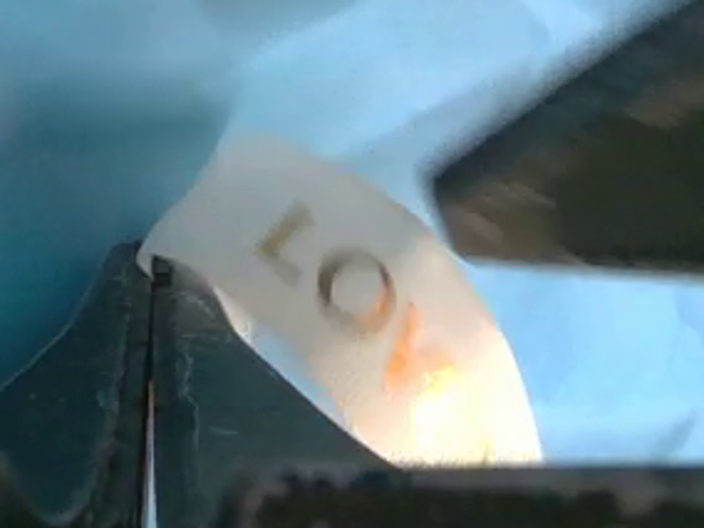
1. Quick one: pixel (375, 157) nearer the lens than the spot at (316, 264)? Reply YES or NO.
NO
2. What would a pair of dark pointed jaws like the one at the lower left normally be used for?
They are normally used for gripping and holding things.
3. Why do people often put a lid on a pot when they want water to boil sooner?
The lid traps heat and steam, so the water warms up faster.
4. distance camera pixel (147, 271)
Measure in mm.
Around 131 millimetres
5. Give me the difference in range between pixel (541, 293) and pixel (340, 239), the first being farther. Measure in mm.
Around 70 millimetres
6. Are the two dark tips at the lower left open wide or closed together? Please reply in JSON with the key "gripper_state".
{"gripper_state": "closed"}
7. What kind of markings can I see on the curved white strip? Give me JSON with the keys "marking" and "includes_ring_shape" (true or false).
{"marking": "letter-like shapes in a row", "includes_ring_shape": true}
